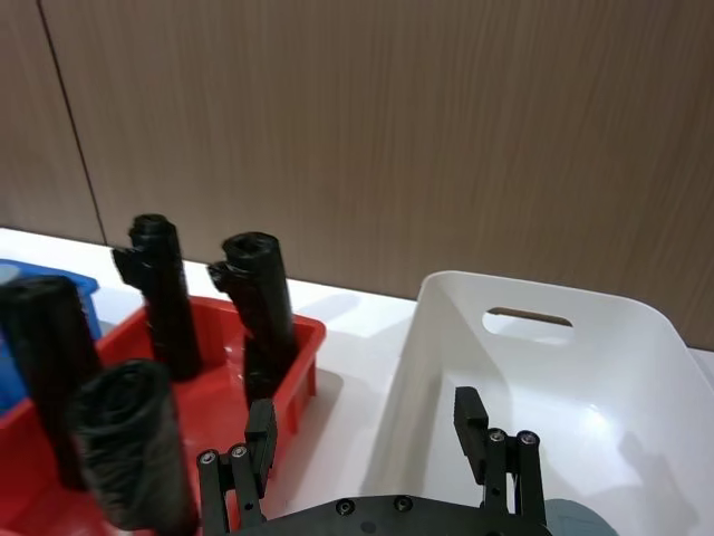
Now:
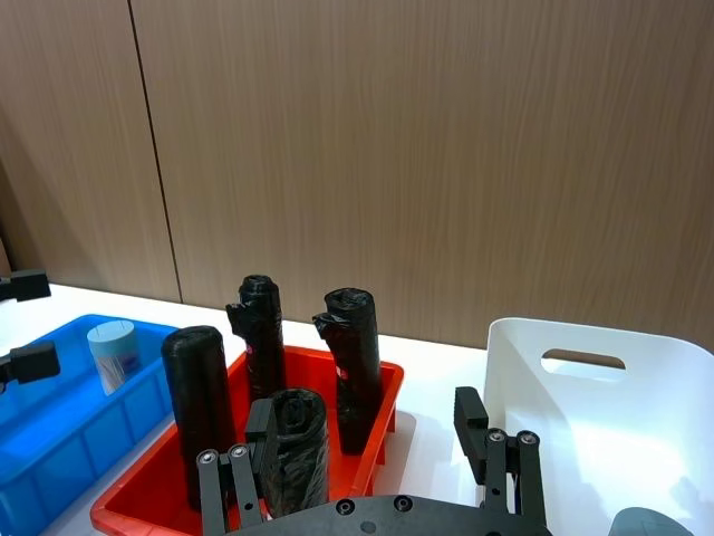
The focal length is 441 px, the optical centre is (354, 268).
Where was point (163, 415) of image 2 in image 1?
hidden
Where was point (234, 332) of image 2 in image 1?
[126, 281]
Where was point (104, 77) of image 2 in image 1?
out of view
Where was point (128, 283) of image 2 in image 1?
[45, 221]
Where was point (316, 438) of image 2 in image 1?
[142, 430]
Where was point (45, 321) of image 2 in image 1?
out of view
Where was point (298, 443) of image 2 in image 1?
[114, 438]
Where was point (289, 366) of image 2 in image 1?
[198, 321]
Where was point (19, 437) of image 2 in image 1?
out of view
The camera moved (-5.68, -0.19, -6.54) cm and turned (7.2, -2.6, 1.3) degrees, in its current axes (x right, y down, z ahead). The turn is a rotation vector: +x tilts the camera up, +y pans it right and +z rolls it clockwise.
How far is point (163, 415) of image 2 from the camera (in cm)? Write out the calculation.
Match in image 1: hidden, so can't triangulate
Depth by eye: about 49.1 cm
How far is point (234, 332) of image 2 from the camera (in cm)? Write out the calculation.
Match in image 1: (126, 281)
Lens distortion: small
With the camera's turn undone = (126, 281) rotated by (-7.2, 2.6, -1.3) degrees = (149, 341)
Disparity in x = 149 - 234 = -85 px
Pixels from centre = 149 - 354 = -205 px
Depth = (focal length * move right - pixels from centre * move ahead) / disparity = (441 * (-5.68) - (-205) * (-6.54)) / (-85) = (-2504.88 - 1340.7) / (-85) = -3845.58 / (-85) = 45.2 cm
